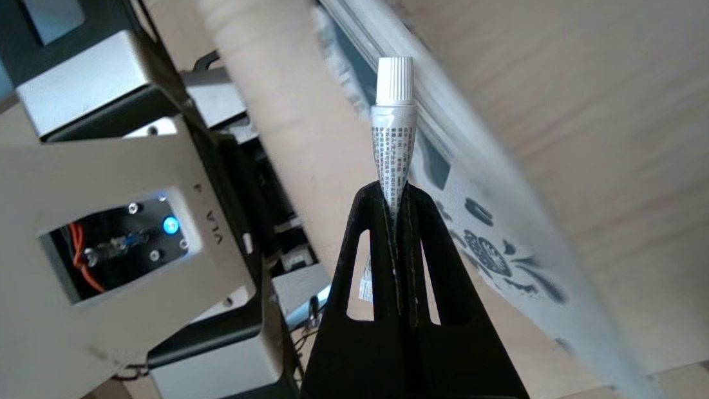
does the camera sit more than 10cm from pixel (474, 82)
Yes.
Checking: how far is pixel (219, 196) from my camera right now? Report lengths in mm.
Its depth is about 430mm.
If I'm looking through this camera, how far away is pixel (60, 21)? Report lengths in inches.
It's about 16.2in away.
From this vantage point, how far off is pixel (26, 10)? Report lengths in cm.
About 41.8cm.
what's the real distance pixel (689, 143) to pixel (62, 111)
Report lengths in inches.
roughly 20.0in
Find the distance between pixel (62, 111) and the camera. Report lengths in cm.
I'd estimate 41.0cm.
